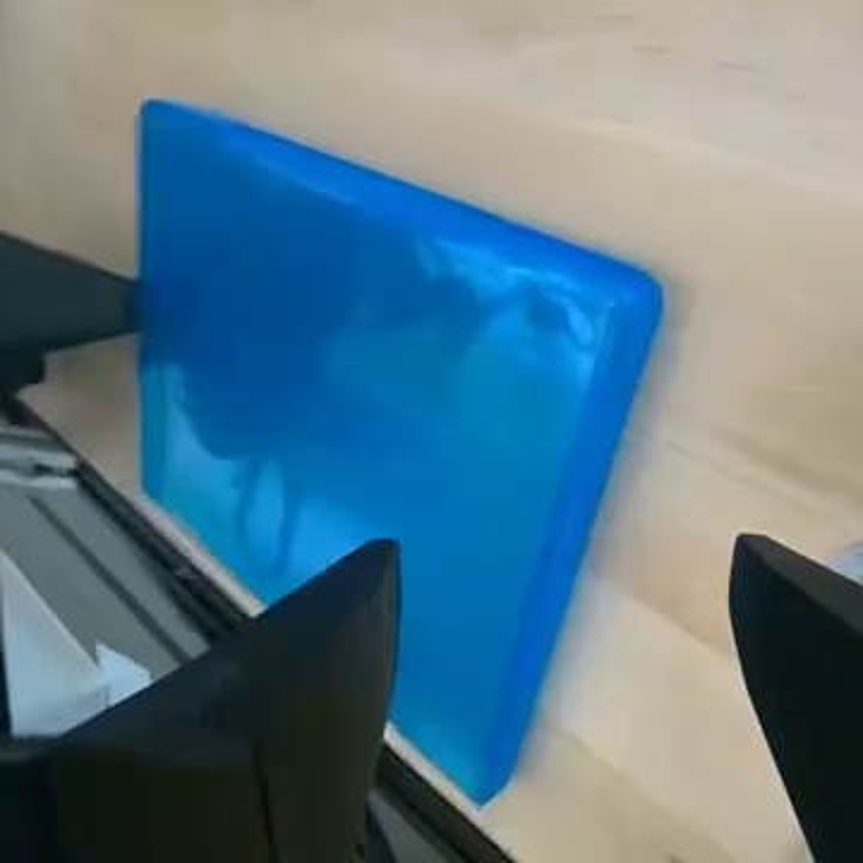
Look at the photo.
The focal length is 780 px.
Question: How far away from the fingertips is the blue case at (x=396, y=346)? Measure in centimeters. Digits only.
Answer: 9.3

